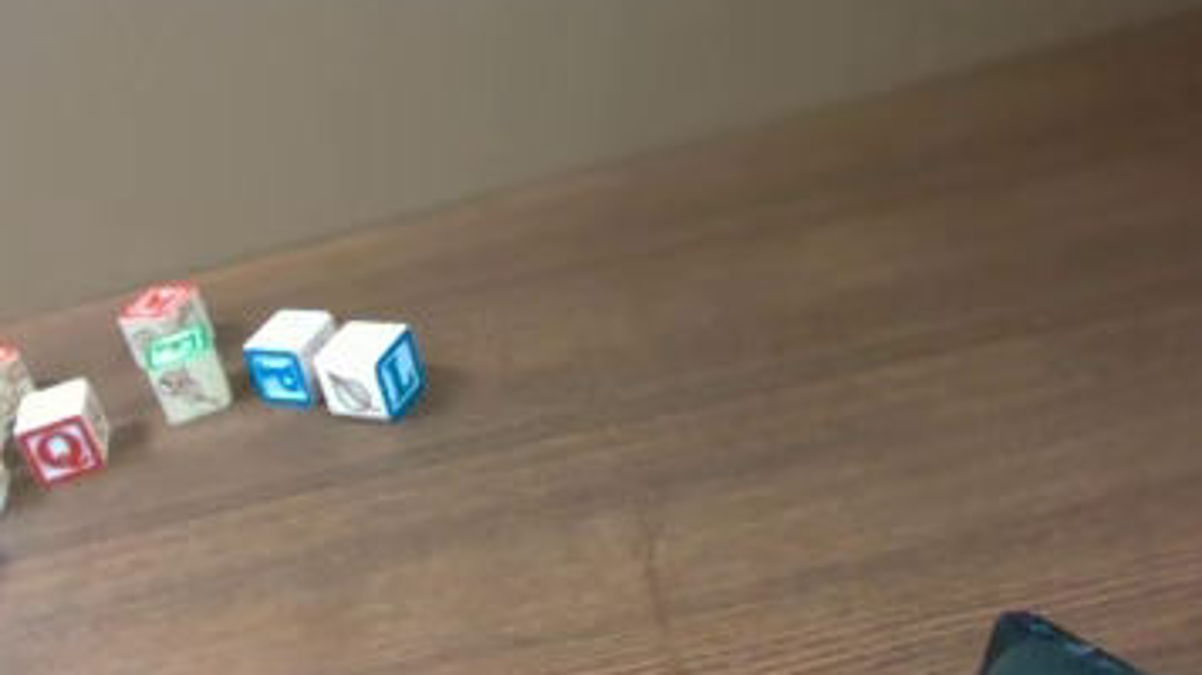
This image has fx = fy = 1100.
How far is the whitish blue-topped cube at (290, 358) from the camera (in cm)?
49.1
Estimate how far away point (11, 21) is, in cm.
56.7
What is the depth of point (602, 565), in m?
0.35
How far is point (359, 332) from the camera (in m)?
0.47
